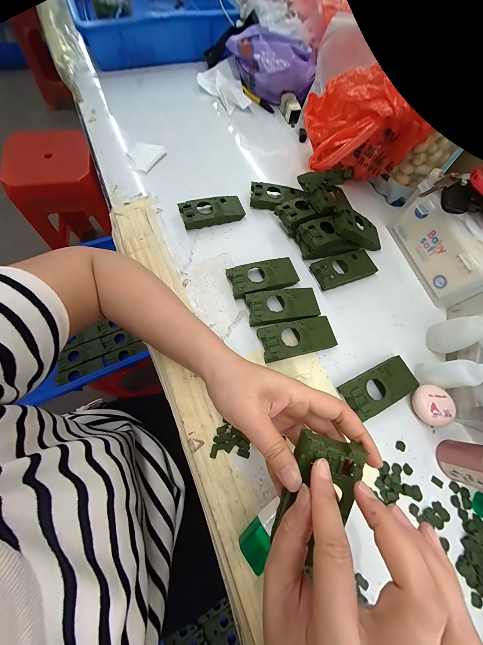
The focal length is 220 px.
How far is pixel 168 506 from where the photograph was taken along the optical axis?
1.004 feet

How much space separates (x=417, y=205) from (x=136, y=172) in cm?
47.7

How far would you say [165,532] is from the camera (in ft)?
0.931

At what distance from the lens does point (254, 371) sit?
7.16 inches

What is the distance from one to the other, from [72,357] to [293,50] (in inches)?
31.81

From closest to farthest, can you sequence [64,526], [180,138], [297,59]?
[64,526] → [297,59] → [180,138]

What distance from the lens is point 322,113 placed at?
0.366 m

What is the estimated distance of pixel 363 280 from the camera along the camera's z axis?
0.353 metres

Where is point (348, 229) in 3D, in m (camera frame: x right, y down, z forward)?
(0.159, -0.137, 0.323)

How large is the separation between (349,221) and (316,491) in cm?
33.8

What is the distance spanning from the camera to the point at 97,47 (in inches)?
17.73

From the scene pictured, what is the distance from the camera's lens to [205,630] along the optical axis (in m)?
0.391

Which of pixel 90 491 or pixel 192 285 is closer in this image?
pixel 90 491

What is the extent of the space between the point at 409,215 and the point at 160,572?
599mm

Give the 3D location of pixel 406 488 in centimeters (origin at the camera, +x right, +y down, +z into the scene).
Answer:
(19.3, 19.3, 25.2)

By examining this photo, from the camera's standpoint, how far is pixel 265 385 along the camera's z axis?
0.176 metres

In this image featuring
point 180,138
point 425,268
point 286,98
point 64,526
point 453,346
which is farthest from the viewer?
point 180,138

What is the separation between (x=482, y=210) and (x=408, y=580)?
433 millimetres

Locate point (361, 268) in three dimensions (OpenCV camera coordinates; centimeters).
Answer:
(19.0, -8.4, 34.2)

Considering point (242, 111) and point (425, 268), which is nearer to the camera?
point (425, 268)

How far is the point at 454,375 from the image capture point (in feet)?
0.866

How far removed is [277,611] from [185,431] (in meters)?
0.163

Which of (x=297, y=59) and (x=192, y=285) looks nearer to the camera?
(x=192, y=285)
